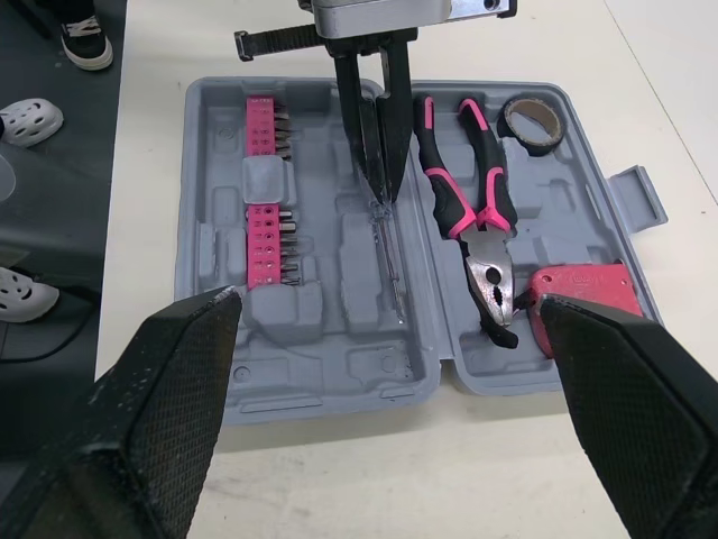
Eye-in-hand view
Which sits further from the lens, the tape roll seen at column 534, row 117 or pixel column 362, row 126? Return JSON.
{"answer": "tape roll seen at column 534, row 117"}

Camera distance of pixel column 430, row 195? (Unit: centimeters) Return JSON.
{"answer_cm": 25.0}

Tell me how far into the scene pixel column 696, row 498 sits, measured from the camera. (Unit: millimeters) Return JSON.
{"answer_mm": 59}

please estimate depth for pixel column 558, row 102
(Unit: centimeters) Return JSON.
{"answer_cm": 29.2}

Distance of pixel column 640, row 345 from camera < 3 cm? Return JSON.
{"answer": false}

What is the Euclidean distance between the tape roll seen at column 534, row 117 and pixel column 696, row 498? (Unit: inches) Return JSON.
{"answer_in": 11.1}

